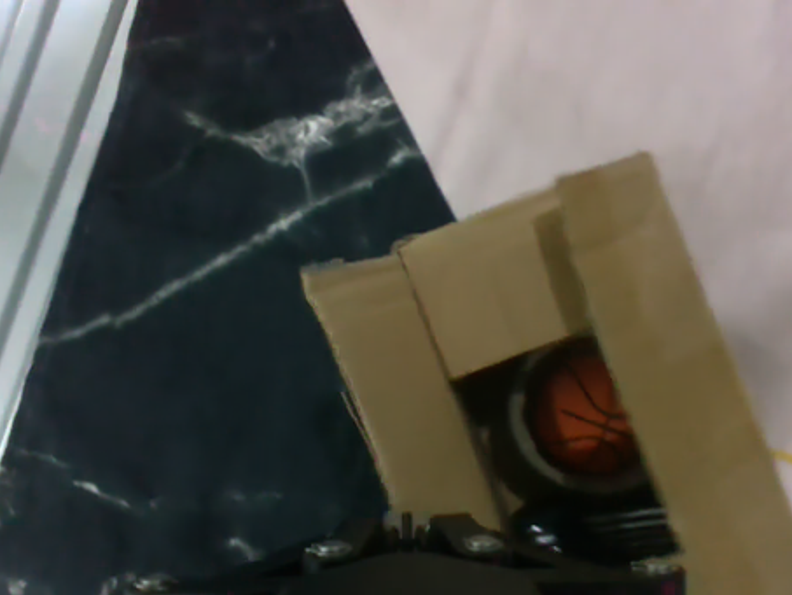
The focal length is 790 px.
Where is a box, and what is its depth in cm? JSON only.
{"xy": [565, 265], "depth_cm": 30.8}
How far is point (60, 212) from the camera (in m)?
0.472
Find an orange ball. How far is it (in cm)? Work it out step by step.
Location: (581, 426)
Edges: (555, 366), (599, 475)
Size in pixels = √((599 - 555)² + (475 - 366)²) = 118 px
Real size ≈ 5.7 cm
Distance = focal length × real size / size in pixels = 790 × 5.7 / 118 = 38.2 cm
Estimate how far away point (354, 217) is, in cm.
45.9
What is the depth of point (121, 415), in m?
0.467
